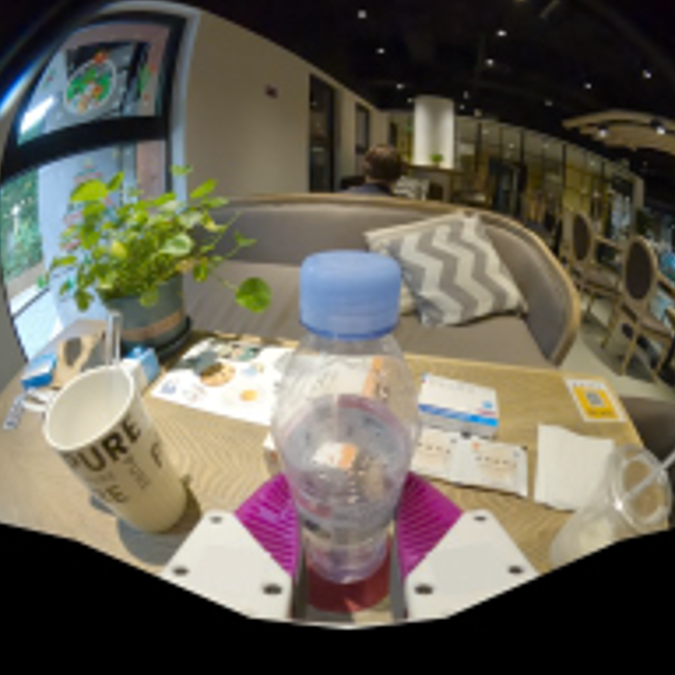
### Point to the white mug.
column 114, row 444

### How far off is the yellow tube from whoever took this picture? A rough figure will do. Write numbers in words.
no yellow tube in view

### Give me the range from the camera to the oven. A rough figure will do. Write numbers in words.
not found

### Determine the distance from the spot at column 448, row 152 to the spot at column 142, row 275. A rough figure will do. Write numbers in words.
four hundred ninety-six centimetres

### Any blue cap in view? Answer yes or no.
yes

